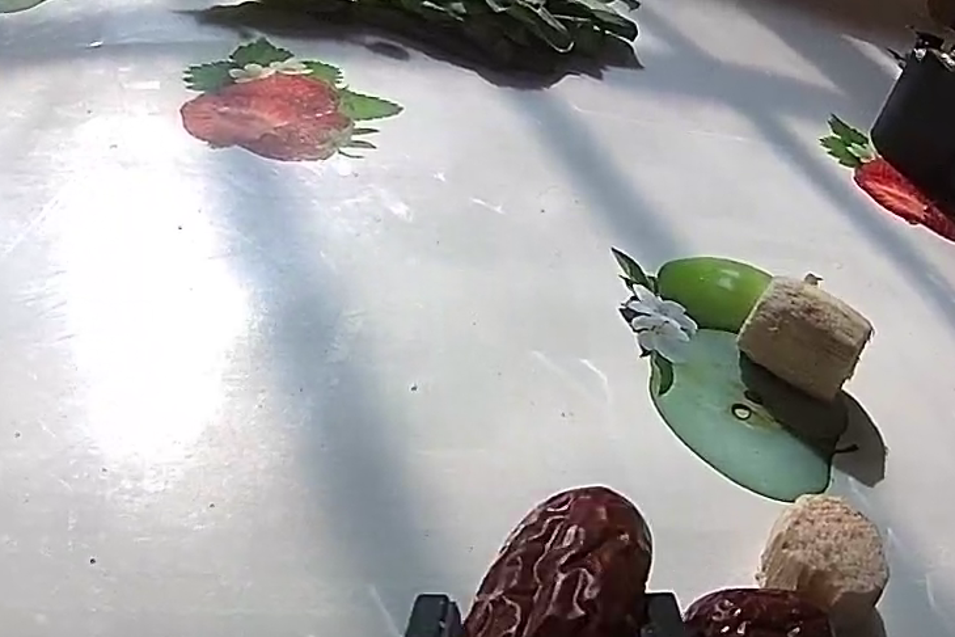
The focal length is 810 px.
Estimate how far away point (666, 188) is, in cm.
26.6
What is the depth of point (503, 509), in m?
0.165
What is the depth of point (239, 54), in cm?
26.6
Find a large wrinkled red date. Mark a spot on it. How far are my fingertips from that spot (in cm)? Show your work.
Where the fingertips would meet: at (544, 616), depth ≈ 13.1 cm
Large wrinkled red date: at (552, 620), depth ≈ 10.8 cm
Forward = object depth − fingertip depth = 10.8 − 13.1 = -2.3 cm
Right of the fingertips ≈ 0.1 cm
Down from the fingertips ≈ -0.5 cm
Total distance = √(forward² + right² + down²) = √((-2.3)² + 0.1² + (-0.5)²) = 2.4 cm
